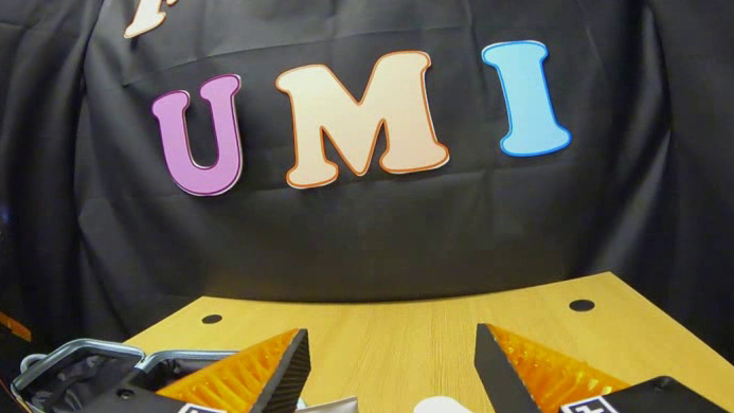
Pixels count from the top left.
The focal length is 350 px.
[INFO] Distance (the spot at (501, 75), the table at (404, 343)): 68cm.
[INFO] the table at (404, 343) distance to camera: 61cm.
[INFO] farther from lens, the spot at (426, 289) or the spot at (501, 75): The spot at (426, 289).
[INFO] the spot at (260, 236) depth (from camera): 78cm.
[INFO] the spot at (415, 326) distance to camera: 66cm.
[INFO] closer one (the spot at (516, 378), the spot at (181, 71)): The spot at (516, 378).
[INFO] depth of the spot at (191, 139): 77cm.
